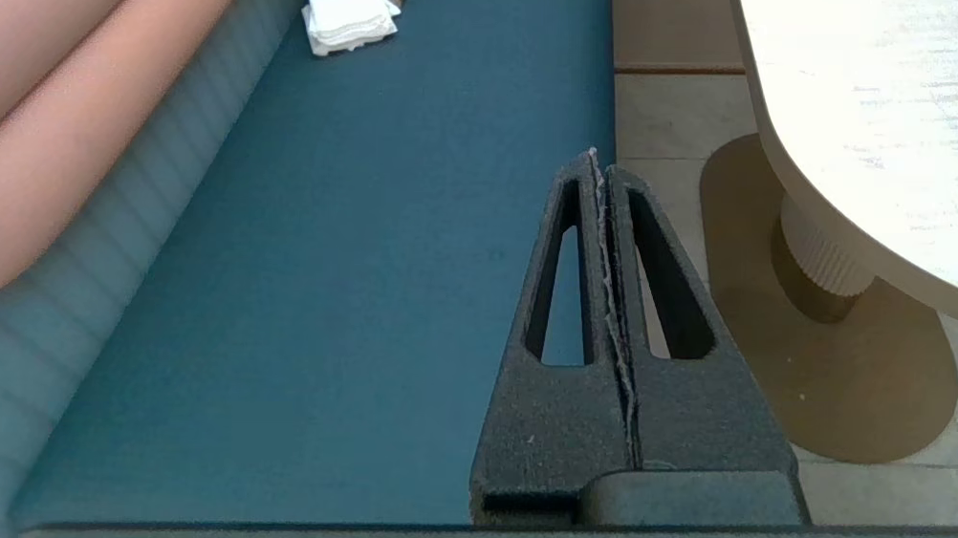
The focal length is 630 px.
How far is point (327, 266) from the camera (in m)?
0.745
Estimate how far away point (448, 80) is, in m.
0.974
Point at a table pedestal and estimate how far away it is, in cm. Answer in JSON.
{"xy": [840, 341], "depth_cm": 116.3}
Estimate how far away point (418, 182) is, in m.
0.828
